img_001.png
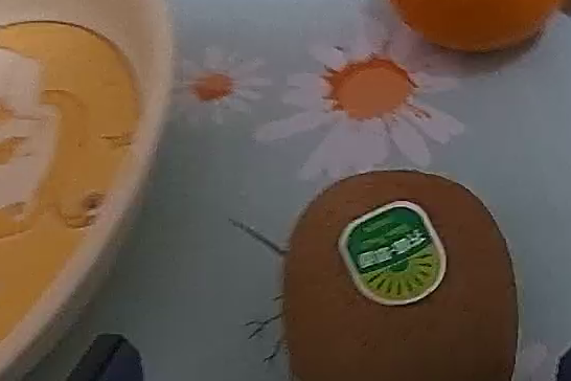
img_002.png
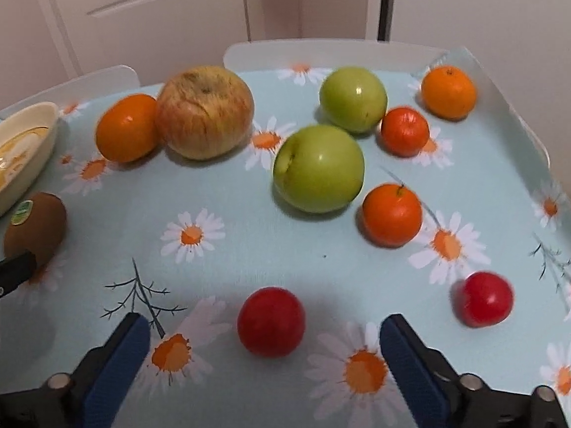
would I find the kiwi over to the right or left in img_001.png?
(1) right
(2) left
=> (1)
